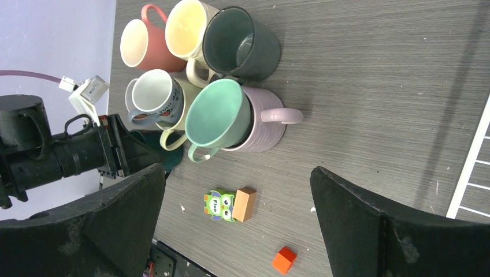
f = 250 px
1. With respect to the gripper's fingertips, which is closer: the cup or the mauve-pink mug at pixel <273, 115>?
the mauve-pink mug
2. Which object has the larger distance to the gripper's fingertips, the tan block at pixel <245, 195> or the green owl block at pixel <218, 199>?
the green owl block
